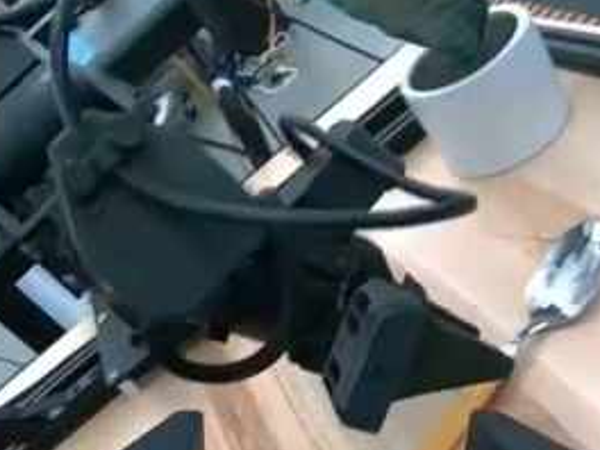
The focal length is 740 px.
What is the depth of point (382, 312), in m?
0.281
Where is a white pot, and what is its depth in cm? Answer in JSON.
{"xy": [494, 117], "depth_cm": 48.5}
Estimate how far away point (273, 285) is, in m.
0.328
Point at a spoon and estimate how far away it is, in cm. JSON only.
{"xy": [564, 282], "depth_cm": 40.1}
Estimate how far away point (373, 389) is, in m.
0.287
